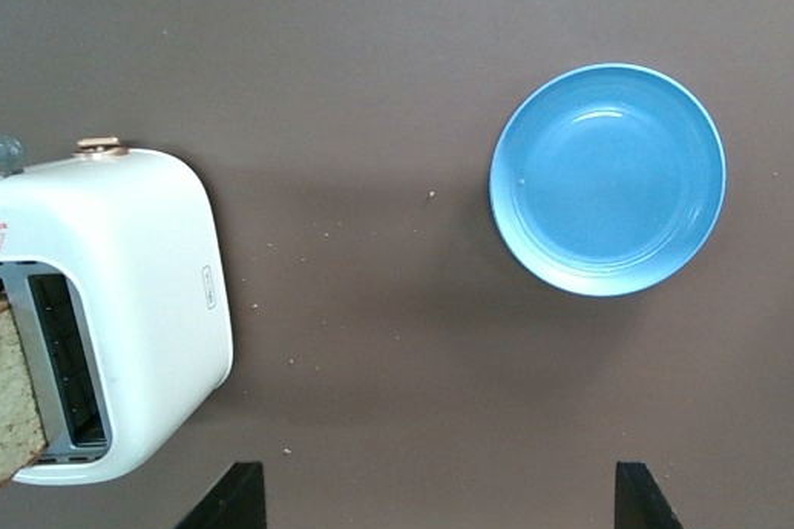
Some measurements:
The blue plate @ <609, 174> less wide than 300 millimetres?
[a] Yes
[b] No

a

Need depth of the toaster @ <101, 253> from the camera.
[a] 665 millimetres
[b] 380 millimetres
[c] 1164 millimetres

b

